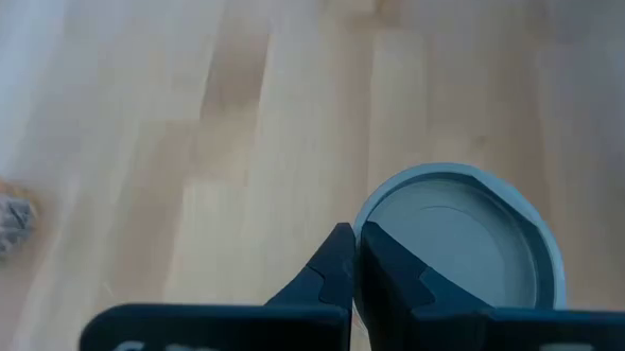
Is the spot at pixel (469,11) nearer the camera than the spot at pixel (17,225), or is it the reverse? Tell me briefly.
The spot at pixel (17,225).
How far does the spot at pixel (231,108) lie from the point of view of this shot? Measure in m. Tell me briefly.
Somewhere near 0.292 metres.
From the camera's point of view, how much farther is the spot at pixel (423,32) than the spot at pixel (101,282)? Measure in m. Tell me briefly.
About 0.066 metres.
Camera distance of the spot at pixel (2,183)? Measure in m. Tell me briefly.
Somewhere near 0.257 metres.
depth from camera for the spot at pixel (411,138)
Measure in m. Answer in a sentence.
Its depth is about 0.280 metres.
